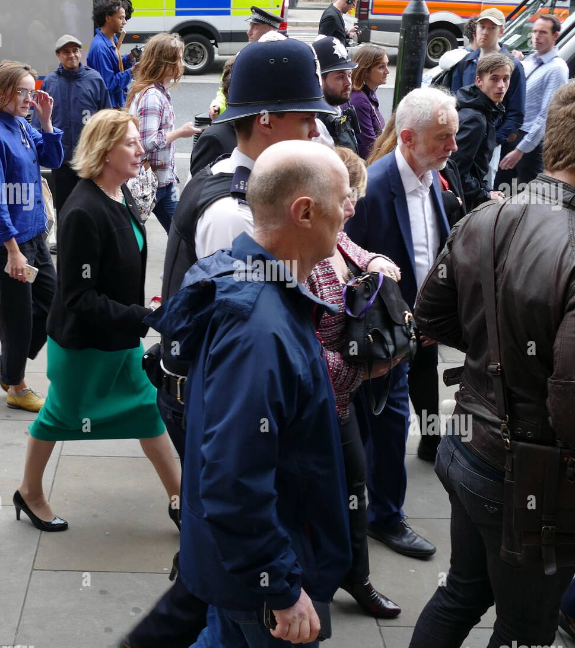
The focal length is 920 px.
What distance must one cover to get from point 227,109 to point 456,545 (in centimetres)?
154

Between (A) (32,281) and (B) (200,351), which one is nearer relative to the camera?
(B) (200,351)

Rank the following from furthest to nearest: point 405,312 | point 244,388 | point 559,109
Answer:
point 405,312 > point 559,109 > point 244,388

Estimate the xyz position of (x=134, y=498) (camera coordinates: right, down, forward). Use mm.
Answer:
(-732, 839, 4398)

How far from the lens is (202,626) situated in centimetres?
309

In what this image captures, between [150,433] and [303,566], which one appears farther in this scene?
[150,433]

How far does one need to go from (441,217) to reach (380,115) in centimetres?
333

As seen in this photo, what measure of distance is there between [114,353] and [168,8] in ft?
50.2

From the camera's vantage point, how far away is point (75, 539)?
403 centimetres

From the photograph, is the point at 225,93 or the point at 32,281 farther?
the point at 225,93

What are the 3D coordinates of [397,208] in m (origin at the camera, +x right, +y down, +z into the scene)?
(0.46, -0.48, 3.83)

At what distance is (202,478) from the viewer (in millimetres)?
2074

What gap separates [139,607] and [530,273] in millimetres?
2115

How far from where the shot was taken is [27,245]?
499 cm

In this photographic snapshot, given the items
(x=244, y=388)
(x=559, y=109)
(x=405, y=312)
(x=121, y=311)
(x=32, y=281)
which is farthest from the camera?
(x=32, y=281)

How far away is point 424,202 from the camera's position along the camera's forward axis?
3938 millimetres

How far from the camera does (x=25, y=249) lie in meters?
4.98

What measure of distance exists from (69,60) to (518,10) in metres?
7.05

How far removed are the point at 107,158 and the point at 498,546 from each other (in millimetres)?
2168

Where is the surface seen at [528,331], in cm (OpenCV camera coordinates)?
(62, 2, 237)

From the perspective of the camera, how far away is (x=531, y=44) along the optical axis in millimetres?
10777

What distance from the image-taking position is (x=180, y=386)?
9.24ft

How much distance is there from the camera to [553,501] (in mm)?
2422
